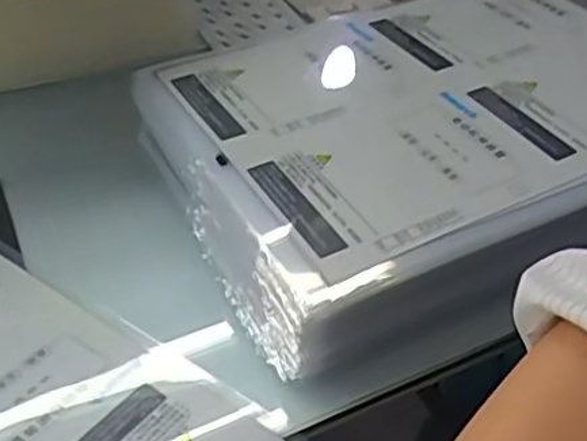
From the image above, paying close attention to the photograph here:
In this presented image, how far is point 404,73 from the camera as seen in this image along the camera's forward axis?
609mm

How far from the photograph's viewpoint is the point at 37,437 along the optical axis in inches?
17.86

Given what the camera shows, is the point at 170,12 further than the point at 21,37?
Yes

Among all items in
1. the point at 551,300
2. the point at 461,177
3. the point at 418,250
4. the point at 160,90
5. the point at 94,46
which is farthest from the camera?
the point at 94,46

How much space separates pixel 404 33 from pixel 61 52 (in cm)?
29.7

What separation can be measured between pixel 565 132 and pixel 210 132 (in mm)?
249

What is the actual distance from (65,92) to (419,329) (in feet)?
1.50

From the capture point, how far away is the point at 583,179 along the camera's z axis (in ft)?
1.65

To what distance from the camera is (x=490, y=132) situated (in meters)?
0.54

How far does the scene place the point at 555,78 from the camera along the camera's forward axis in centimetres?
59.9

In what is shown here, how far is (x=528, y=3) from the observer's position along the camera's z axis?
2.311 feet

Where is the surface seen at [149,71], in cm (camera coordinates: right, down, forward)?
(-11.6, -12.0, 63.2)

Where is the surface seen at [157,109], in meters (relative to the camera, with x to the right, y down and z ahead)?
(-0.103, -0.085, 0.597)

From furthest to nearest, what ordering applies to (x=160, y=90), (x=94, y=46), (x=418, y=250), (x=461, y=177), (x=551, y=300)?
(x=94, y=46) → (x=160, y=90) → (x=461, y=177) → (x=418, y=250) → (x=551, y=300)

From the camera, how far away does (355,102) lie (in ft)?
1.88

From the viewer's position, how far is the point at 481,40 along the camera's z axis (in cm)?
64.9

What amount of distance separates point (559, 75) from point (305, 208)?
25.6cm

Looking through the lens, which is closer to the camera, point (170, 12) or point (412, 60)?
point (412, 60)

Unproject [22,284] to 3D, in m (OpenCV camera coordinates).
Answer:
(-0.192, 0.045, 0.557)

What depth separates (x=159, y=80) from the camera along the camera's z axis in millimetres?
622

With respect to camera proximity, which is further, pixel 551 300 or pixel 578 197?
pixel 578 197

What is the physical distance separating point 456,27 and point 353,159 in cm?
22.8

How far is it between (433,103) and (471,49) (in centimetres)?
10.0
